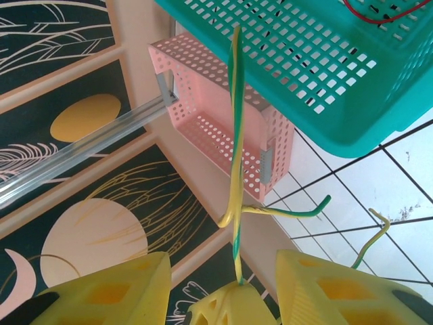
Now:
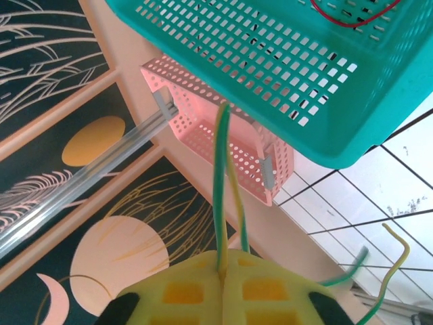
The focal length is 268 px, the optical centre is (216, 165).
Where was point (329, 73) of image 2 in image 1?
[348, 66]
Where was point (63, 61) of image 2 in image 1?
[69, 25]
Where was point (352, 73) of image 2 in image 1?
[370, 69]
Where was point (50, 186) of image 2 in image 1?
[32, 158]
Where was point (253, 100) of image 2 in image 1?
[270, 82]
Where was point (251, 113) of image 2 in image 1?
[267, 95]
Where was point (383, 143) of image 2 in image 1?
[386, 147]
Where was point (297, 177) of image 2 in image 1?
[290, 177]
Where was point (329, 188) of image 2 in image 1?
[321, 191]
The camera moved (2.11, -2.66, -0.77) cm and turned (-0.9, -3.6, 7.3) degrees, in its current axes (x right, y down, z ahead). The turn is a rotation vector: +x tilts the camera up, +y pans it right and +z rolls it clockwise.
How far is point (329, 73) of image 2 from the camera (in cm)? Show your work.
Match in image 1: (348, 66)
Lens distortion: small
Corrected for the turn = (348, 66) rotated by (0.9, 3.6, -7.3) degrees = (356, 40)
Parallax in y = 40 - 73 = -33 px
Pixels from centre = 40 - 165 = -125 px
Depth = (focal length * move down - pixels from centre * move ahead) / parallax = (268 * (-2.66) - (-125) * (-0.77)) / (-33) = (-712.88 - 96.25) / (-33) = -809.13 / (-33) = 24.5 cm
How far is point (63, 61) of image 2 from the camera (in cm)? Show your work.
Match in image 1: (69, 25)
Lens distortion: small
Corrected for the turn = (69, 25) rotated by (0.9, 3.6, -7.3) degrees = (73, 43)
Parallax in y = 43 - 61 = -18 px
Pixels from centre = 43 - 165 = -122 px
Depth = (focal length * move down - pixels from centre * move ahead) / parallax = (268 * (-2.66) - (-122) * (-0.77)) / (-18) = (-712.88 - 93.94) / (-18) = -806.82 / (-18) = 44.8 cm
